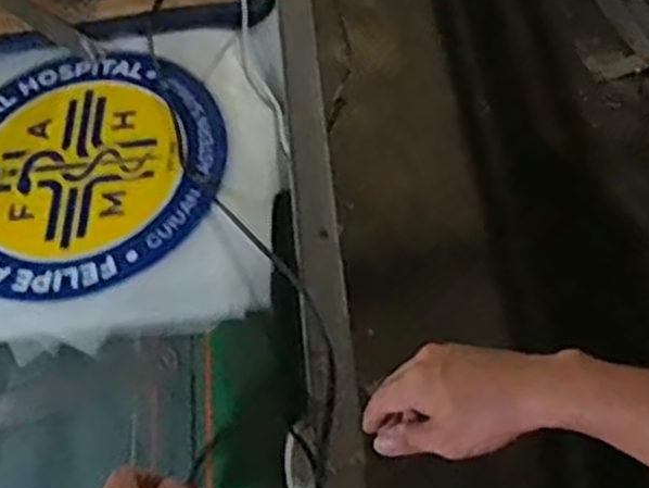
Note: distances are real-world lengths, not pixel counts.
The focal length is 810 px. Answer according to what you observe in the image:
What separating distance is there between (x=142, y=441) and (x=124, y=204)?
238 millimetres

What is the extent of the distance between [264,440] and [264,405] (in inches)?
1.16

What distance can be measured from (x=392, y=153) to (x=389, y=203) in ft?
0.412

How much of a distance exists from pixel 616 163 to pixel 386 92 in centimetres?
55.6

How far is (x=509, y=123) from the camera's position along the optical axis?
6.032 feet

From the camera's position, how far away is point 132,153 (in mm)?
855

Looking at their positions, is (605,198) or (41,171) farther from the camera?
(605,198)

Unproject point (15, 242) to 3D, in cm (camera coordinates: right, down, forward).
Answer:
(-28.9, -0.3, 81.7)

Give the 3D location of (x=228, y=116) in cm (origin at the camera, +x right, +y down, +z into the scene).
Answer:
(-10.0, -13.8, 88.5)

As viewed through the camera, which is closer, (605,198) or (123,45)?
(123,45)

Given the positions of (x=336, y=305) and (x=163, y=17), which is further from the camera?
(x=163, y=17)

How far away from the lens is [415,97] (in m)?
1.884

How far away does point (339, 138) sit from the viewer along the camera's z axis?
1850 mm

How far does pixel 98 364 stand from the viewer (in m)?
0.746

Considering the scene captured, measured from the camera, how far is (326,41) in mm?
1912

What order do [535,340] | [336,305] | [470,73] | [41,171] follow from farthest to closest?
[470,73] → [535,340] → [41,171] → [336,305]

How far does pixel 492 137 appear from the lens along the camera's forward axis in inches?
72.71

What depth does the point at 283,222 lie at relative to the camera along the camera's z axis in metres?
0.777

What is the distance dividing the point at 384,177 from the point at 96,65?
98.6 cm

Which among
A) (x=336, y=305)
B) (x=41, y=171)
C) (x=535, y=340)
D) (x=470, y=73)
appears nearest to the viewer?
(x=336, y=305)

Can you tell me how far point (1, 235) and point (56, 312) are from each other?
4.38 inches

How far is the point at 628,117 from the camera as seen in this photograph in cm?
181.8

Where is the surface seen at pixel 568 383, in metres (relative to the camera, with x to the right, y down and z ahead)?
(0.160, 0.090, 0.522)
